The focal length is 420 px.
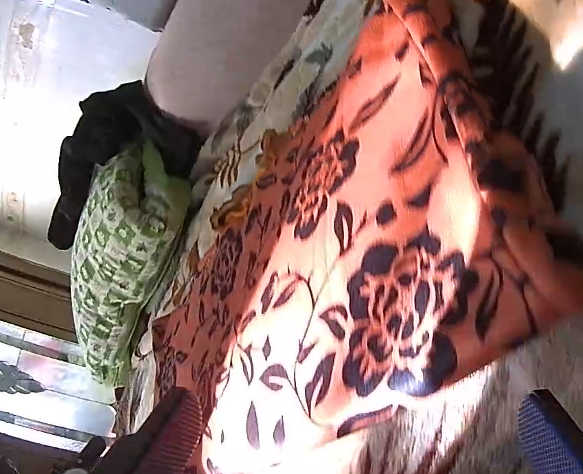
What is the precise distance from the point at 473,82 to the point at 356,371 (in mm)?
137

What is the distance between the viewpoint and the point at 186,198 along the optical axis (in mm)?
673

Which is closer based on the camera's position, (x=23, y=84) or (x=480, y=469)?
(x=480, y=469)

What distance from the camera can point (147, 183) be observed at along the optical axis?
67.7 cm

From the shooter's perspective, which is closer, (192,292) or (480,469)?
(480,469)

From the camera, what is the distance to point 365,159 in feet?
0.67

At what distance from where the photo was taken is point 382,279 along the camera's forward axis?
16.8 cm

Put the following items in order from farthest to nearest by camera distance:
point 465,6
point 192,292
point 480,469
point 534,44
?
point 192,292
point 465,6
point 534,44
point 480,469

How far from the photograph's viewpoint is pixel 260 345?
252 mm

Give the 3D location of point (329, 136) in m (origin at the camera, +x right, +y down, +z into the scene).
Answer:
(0.023, -0.062, 0.256)

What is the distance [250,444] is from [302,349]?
0.265 feet

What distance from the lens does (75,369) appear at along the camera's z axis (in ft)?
3.99

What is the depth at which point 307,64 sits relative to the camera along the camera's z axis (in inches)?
16.98

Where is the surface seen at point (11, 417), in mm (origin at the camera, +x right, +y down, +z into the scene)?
(-888, 517, 1001)

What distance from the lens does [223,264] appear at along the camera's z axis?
1.298 feet

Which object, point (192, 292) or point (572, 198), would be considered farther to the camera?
point (192, 292)

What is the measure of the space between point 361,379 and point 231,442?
0.14m

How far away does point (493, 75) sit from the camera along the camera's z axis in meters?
0.18

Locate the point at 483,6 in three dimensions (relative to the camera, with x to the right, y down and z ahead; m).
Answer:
(0.105, -0.137, 0.200)

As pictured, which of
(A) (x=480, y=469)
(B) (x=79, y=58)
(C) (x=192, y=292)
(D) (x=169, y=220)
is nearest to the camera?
(A) (x=480, y=469)

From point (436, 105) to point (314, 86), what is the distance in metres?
0.24

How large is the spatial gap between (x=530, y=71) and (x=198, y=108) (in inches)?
20.78

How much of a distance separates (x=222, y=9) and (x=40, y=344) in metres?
1.19
